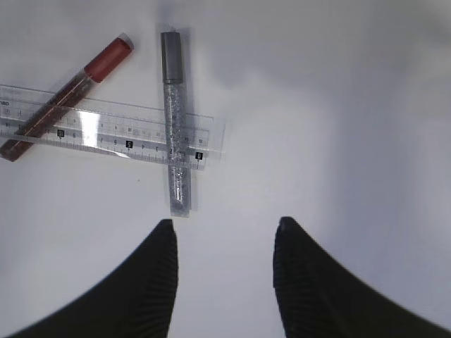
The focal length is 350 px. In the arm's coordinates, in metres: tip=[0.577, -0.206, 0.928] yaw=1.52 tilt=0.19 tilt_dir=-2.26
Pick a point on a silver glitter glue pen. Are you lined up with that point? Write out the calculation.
Silver glitter glue pen: at (171, 44)
Going straight down, the gripper lands at: (248, 135)
Error right in the image: about -0.051 m
Error up in the image: about 0.061 m
Image right, in the arm's axes = (cos(yaw), sin(yaw)) = (cos(1.52), sin(1.52)) = (0.051, 0.999)
Image up, in the arm's axes = (-sin(yaw), cos(yaw)) = (-0.999, 0.051)
Move = error right * image right + error up * image up = -0.051 * (0.051, 0.999) + 0.061 * (-0.999, 0.051) = (-0.064, -0.048) m
Goal = tip + move = (0.577, -0.206) + (-0.064, -0.048) = (0.513, -0.254) m
Distance to move = sqrt((-0.064)^2 + (-0.048)^2) = 0.080 m
Lined up (within 0.02 m)? 0.080 >= 0.02, so no
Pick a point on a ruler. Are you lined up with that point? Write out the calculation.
Ruler: at (99, 127)
Going straight down, the gripper lands at: (248, 135)
Error right in the image: about -0.102 m
Error up in the image: about 0.006 m
Image right, in the arm's axes = (cos(yaw), sin(yaw)) = (cos(1.52), sin(1.52)) = (0.051, 0.999)
Image up, in the arm's axes = (-sin(yaw), cos(yaw)) = (-0.999, 0.051)
Move = error right * image right + error up * image up = -0.102 * (0.051, 0.999) + 0.006 * (-0.999, 0.051) = (-0.011, -0.102) m
Goal = tip + move = (0.577, -0.206) + (-0.011, -0.102) = (0.566, -0.308) m
Distance to move = sqrt((-0.011)^2 + (-0.102)^2) = 0.103 m
Lined up (within 0.02 m)? 0.103 >= 0.02, so no
